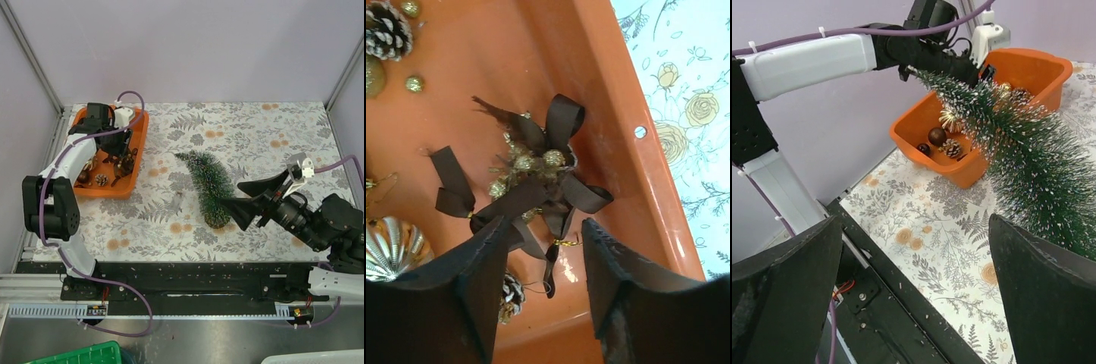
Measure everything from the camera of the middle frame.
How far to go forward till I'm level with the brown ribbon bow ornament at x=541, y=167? 0.048 m
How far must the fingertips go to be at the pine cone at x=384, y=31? 0.181 m
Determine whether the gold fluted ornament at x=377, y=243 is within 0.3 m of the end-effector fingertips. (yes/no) Yes
